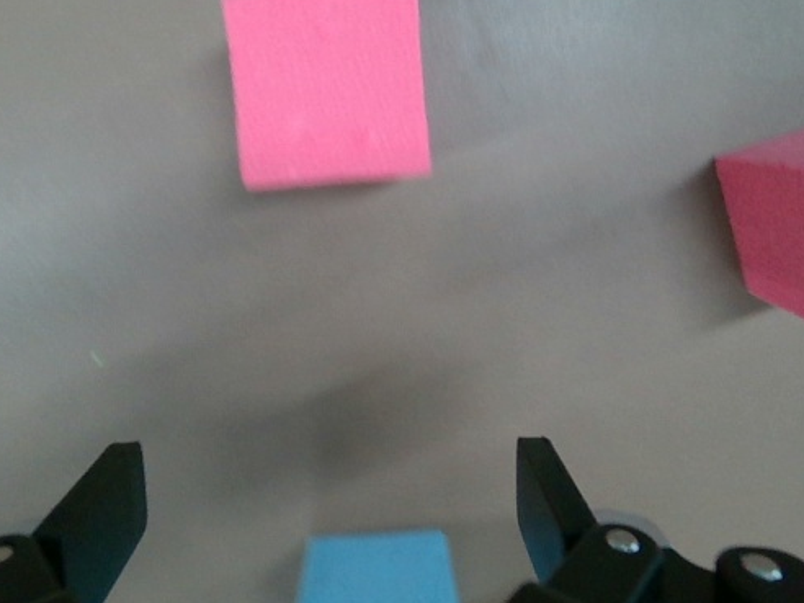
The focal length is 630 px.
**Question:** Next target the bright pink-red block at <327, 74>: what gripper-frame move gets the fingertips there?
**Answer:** It needs 0.003m to the left, 0.100m up and 0.041m forward.

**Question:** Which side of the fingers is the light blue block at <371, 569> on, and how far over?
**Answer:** About 0.011m to the right, I think.

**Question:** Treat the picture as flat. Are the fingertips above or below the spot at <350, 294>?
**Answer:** The fingertips appear below the spot at <350, 294> in the picture.

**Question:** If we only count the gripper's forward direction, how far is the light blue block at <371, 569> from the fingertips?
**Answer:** 0.086m ahead.

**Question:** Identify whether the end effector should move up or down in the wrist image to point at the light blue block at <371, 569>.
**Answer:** Down in the wrist-cam view.

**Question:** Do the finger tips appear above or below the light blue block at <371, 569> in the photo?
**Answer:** In the photo, the finger tips are above the light blue block at <371, 569>.

